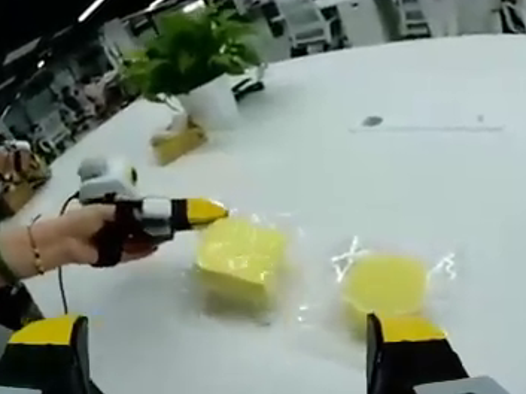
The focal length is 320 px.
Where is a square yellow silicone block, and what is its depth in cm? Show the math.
Location: (242, 254)
Endpoints: (199, 248), (277, 273)
Size in the image = sqrt((277 - 199)**2 + (273 - 248)**2) = 82 px
True size ~ 9.1 cm
Depth = focal length * true size / size in the image = 320 * 9.1 / 82 = 35.5 cm
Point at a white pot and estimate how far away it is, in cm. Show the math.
Location: (212, 105)
Endpoints: (192, 118), (233, 98)
Size in the image = sqrt((233 - 192)**2 + (118 - 98)**2) = 46 px
True size ~ 12.5 cm
Depth = focal length * true size / size in the image = 320 * 12.5 / 46 = 87.0 cm
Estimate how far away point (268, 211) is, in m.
0.462
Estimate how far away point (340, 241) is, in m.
0.354
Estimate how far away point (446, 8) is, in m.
1.862
